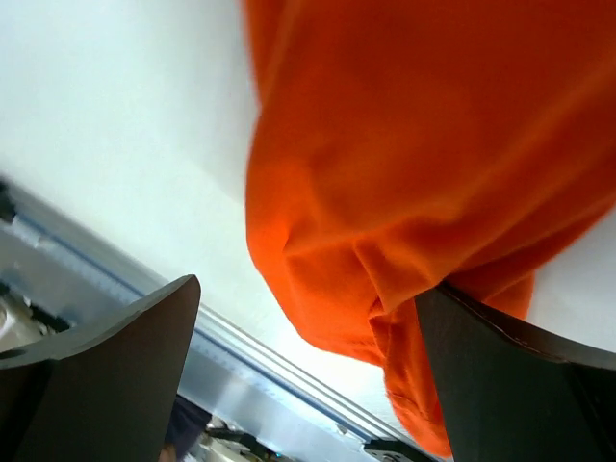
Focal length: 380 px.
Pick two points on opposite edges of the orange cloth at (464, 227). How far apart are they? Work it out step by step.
Real size ~ 10.8 cm
Edges: (247, 227), (588, 227)
Size in the image = 588 - 247 = 341 px
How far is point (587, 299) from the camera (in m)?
0.128
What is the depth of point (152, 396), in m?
0.106
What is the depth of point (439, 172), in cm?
9.8
